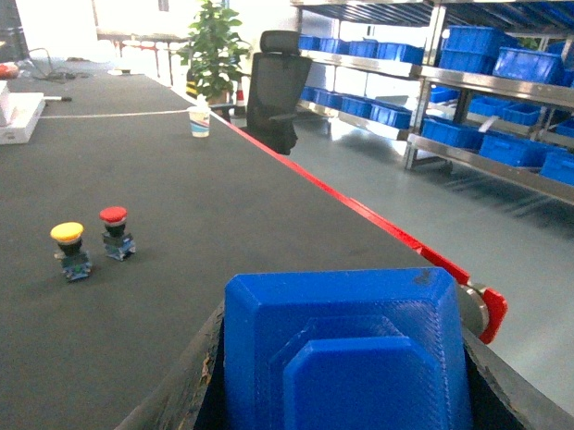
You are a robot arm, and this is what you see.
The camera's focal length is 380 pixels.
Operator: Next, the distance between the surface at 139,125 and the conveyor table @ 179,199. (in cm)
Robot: 63.9 centimeters
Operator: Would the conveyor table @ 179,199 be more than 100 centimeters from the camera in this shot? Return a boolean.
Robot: False
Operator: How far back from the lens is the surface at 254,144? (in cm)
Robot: 119.6 centimeters
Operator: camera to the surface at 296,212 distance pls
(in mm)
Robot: 792 millimeters
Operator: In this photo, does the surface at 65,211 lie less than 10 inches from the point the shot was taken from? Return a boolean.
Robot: False
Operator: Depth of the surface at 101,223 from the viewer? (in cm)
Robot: 69.9 centimeters
